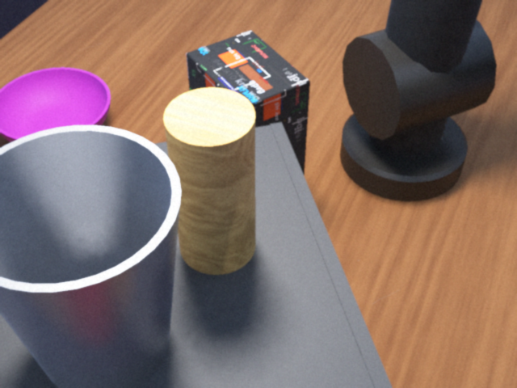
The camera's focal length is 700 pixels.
- If you measured from the camera, would the bowl at (52,102) or the cylinder at (214,177) be closer?
[1] the cylinder
[2] the bowl
- [1]
- How much deeper does pixel (397,107) sit in the image than the cup at (84,231)?
[1] 30.3 centimetres
[2] 53.2 centimetres
- [1]
- For pixel (262,6) and pixel (95,170), whose distance to the camera is larger?
[1] pixel (262,6)
[2] pixel (95,170)
- [1]
- Along the viewing direction, how far away is pixel (186,110)?
[1] 14.5 centimetres
[2] 30.4 centimetres
[3] 10.0 centimetres
[4] 21.0 centimetres
- [2]
- Tell me how far it is between the cylinder at (214,177) and the cup at (84,231).
[1] 14.0 centimetres
[2] 6.5 centimetres
[3] 30.4 centimetres
- [2]
- Straight-line distance, pixel (397,107) to the bowl at (52,102)?
[1] 27.0 centimetres
[2] 40.4 centimetres
[3] 60.5 centimetres
- [2]
